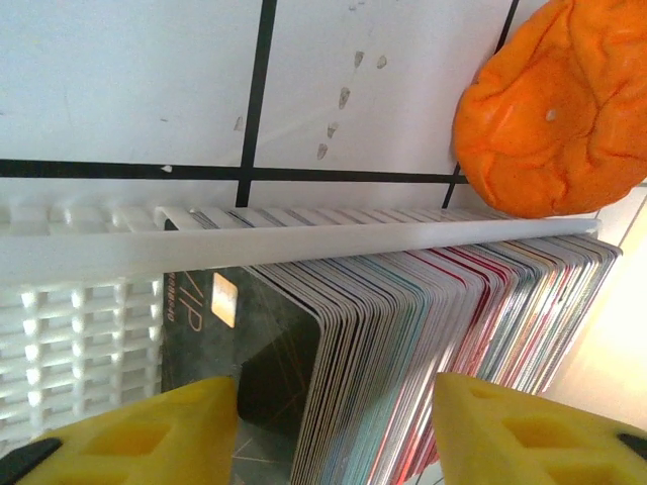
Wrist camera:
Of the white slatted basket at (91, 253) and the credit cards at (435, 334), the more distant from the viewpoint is the credit cards.
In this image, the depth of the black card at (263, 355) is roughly 8.1 cm.
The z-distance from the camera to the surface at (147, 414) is 7.2 cm.
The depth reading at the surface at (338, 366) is 7.9 cm.
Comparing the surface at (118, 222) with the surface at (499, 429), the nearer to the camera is the surface at (499, 429).
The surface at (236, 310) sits 8.4 cm from the camera.
